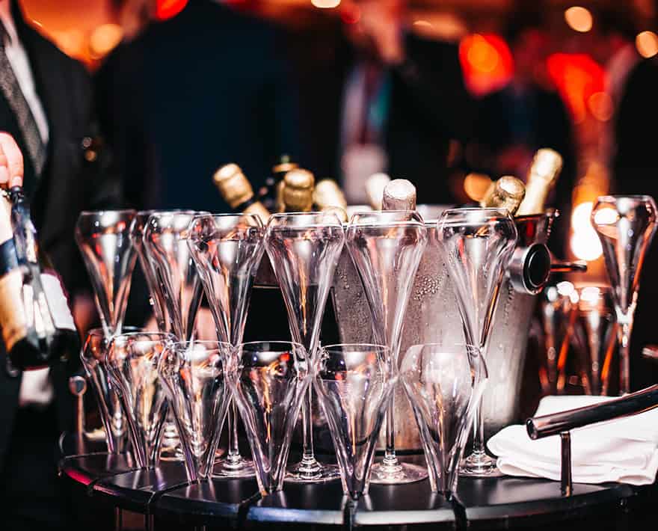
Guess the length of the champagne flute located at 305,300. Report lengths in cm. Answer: 22.9
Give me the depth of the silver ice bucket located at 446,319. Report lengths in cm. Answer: 119.3
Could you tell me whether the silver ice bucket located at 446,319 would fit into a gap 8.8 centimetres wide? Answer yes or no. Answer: No.
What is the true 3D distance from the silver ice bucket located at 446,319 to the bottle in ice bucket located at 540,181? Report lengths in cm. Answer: 21.5
